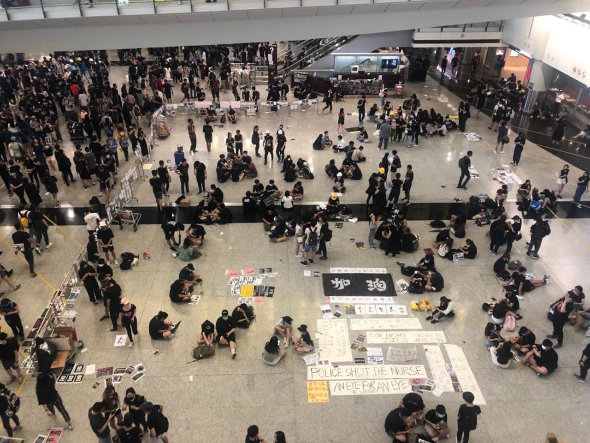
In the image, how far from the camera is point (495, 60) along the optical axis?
34312mm

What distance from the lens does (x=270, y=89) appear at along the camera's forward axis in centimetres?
2688

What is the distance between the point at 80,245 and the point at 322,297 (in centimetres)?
829

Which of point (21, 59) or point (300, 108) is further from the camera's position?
point (21, 59)

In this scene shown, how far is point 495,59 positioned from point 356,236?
86.4 ft

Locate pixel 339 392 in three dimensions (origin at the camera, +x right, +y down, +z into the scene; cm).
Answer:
(99, 378, 1008)

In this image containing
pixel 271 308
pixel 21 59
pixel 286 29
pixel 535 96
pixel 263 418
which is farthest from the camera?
pixel 21 59

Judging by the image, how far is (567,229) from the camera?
15.9 meters

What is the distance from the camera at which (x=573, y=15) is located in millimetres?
22875

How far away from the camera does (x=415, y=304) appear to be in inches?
484

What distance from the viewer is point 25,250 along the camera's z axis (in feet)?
42.6

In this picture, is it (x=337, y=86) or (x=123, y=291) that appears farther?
(x=337, y=86)

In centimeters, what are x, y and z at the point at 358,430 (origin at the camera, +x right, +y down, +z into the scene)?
(129, 426, 930)

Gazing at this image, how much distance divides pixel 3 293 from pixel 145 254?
3976 mm

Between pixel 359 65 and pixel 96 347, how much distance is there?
24339 mm

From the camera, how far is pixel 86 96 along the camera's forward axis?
25734 millimetres

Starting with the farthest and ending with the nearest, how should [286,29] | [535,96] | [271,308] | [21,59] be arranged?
[21,59] > [535,96] > [286,29] > [271,308]

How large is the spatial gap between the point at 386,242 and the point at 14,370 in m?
10.4

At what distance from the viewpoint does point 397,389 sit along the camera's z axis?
10148 millimetres

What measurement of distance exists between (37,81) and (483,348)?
94.8 feet

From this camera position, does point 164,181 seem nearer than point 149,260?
No

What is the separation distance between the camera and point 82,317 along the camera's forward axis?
12039mm

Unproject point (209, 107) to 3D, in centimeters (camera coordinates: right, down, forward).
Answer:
(-473, -625, 2511)
